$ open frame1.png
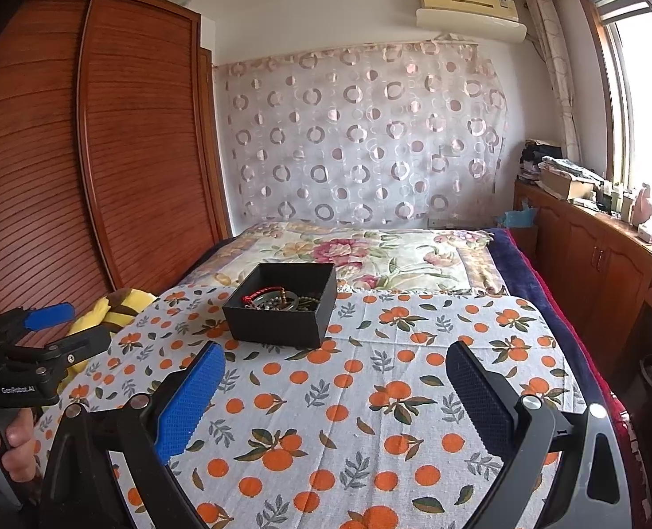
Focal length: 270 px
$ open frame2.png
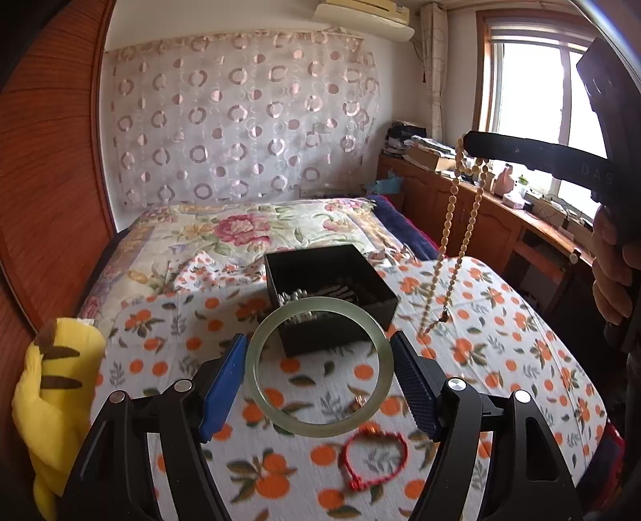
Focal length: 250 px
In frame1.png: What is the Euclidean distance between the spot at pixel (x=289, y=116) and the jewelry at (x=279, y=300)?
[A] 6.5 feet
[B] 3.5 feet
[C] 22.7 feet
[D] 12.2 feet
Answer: A
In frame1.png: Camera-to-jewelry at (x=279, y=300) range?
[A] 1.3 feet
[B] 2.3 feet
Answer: A
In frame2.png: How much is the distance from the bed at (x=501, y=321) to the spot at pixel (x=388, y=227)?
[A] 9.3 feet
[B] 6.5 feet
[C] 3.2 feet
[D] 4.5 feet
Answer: C
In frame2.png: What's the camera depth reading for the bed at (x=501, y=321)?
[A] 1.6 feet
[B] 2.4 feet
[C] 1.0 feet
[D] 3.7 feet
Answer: C
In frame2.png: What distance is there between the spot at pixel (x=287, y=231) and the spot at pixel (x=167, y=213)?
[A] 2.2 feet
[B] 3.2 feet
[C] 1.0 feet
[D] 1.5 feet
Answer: A
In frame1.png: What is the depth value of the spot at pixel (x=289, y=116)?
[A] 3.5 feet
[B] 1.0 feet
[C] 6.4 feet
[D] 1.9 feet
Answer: C
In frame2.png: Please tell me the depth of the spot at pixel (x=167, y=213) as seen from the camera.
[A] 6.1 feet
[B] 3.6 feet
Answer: B
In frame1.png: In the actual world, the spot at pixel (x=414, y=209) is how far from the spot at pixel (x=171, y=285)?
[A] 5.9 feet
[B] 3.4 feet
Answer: A
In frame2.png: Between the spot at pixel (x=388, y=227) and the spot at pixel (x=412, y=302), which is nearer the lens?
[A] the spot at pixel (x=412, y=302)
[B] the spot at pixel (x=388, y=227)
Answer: A
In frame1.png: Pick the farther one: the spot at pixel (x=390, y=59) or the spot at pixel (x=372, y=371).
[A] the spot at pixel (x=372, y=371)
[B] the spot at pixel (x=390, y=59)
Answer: B
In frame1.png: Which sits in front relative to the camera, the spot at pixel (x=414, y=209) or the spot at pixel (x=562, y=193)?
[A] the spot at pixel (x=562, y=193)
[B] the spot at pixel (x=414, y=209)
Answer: A
